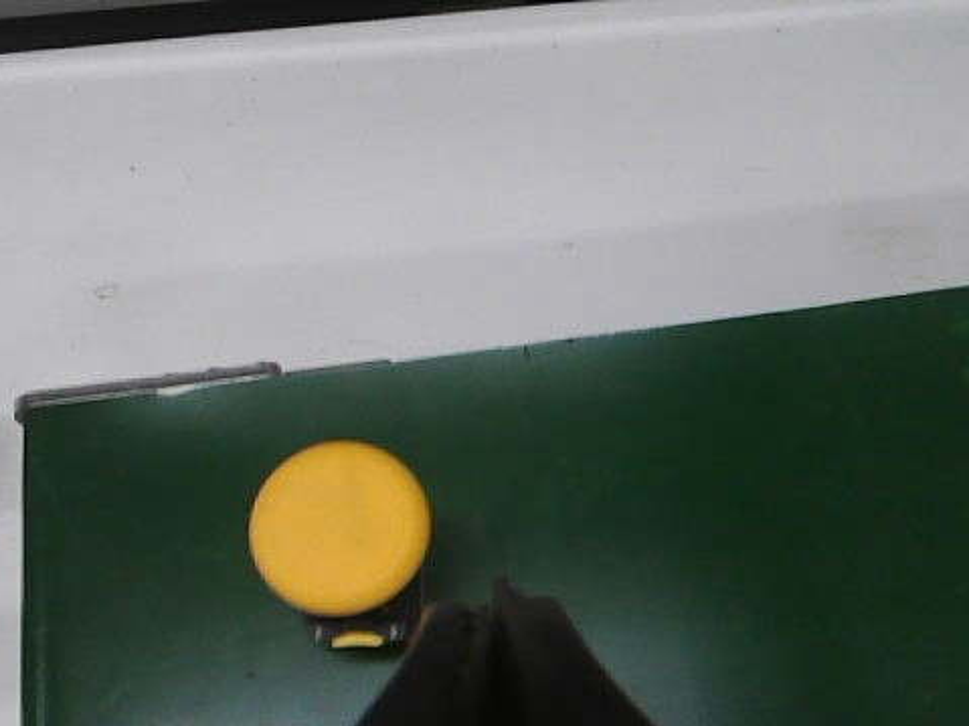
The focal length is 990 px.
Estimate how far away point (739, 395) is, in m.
0.299
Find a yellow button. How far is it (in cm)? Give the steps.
Location: (338, 530)
Opposite edges: (276, 592), (402, 466)
Size in the image = √((402 − 276)² + (592 − 466)²) = 178 px
Real size ≈ 4.0 cm
Depth = focal length × real size / size in the image = 990 × 4.0 / 178 = 22.2 cm
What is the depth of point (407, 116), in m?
0.412
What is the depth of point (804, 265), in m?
0.388
